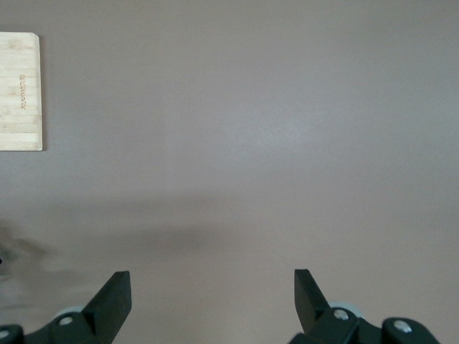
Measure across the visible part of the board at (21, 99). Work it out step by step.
Real size ~ 23.8 cm
Endpoints: (21, 33), (21, 150)
Apparent size = 150 - 33 = 117 px
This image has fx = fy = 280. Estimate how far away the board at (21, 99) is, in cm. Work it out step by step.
Distance = focal length * real size / apparent size = 280 * 23.8 / 117 = 57.0 cm
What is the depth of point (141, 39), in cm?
57.8
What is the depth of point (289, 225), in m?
0.603
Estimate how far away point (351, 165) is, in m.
0.598
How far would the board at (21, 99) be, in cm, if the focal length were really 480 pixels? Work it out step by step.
Distance = focal length * real size / apparent size = 480 * 23.8 / 117 = 97.6 cm
